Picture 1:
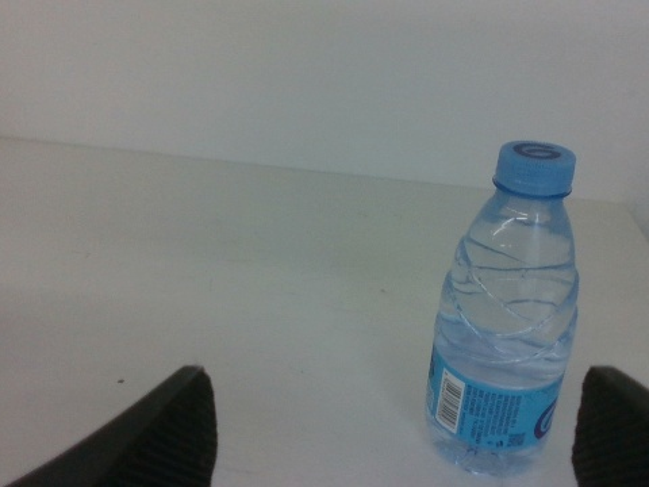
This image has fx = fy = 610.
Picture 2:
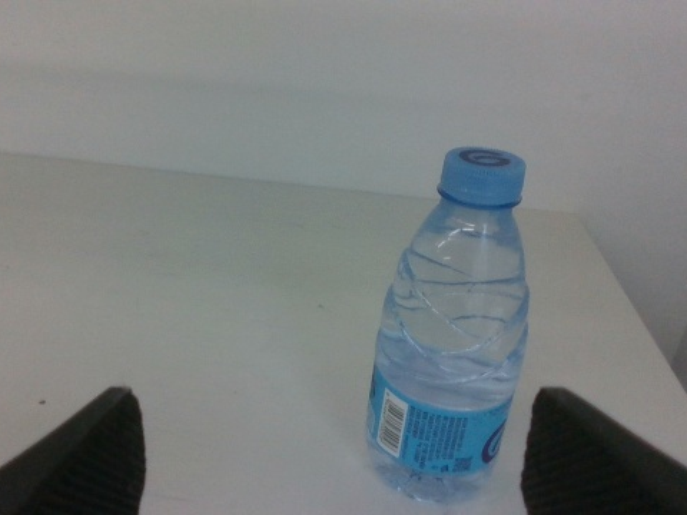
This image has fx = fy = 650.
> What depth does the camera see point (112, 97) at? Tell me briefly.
The camera is 61.1 cm from point (112, 97).
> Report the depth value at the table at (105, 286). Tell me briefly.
44.8 cm.
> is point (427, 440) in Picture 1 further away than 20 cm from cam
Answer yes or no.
yes
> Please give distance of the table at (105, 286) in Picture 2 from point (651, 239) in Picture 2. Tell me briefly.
approx 52.4 cm
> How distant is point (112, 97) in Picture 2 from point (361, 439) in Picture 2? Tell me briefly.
Straight line: 43.5 cm.
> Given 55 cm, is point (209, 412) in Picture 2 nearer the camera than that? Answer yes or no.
yes
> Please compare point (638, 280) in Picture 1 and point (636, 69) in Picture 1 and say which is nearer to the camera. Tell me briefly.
I'd say point (638, 280) in Picture 1.
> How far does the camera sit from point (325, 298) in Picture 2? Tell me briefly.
About 46.8 cm.
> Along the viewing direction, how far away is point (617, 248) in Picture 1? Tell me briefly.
Depth: 53.9 cm.
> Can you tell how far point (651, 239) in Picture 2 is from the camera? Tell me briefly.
Around 67.0 cm.
